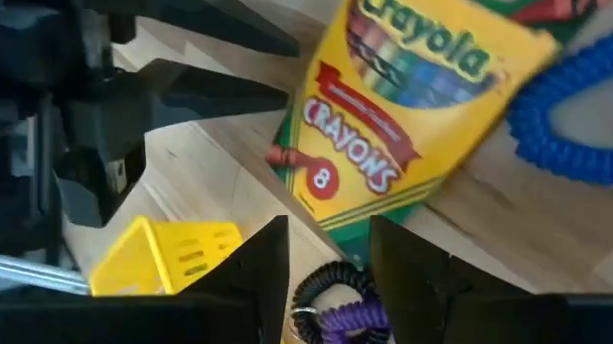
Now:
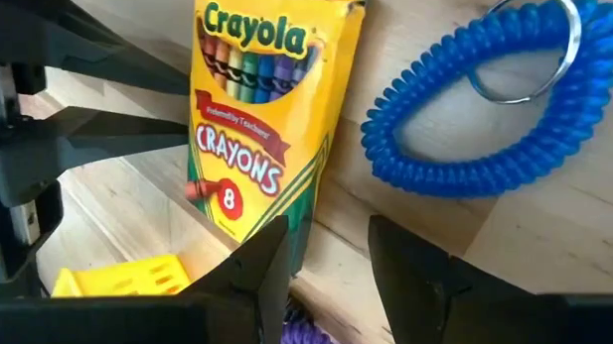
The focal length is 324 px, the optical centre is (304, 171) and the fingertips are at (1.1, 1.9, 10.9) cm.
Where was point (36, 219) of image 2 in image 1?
[124, 170]
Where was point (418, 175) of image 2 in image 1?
[576, 159]
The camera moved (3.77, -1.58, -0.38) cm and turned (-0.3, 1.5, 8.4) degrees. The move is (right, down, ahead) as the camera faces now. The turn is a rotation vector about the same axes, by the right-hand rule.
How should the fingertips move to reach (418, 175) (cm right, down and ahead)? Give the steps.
Match in image 1: (576, 159)
Lens distortion: small
With the camera's turn undone = (576, 159) rotated by (0.3, -1.5, -8.4) degrees = (557, 119)
Parallax in x = 557 − 418 = 139 px
Pixels from centre = 557 − 304 = 253 px
Depth = (focal length × move right − pixels from centre × move ahead) ÷ parallax = (324 × 3.77 − 253 × (-0.38)) ÷ 139 = (1221.48 − (-96.14)) ÷ 139 = 1317.62 ÷ 139 = 9.5 cm
Right of the camera = (x − centre x) × depth ÷ focal length = (418 − 304) × 9.5 ÷ 324 = 3.3 cm
Down from the camera = (y − centre y) × depth ÷ focal length = (175 − 171) × 9.5 ÷ 324 = 0.1 cm
From the fingertips = (right, down, depth) − fingertips = (3.3, 0.1, 9.5) − (1.1, 1.9, 10.9) = (2.2, -1.8, -1.4) cm
Between the fingers? no
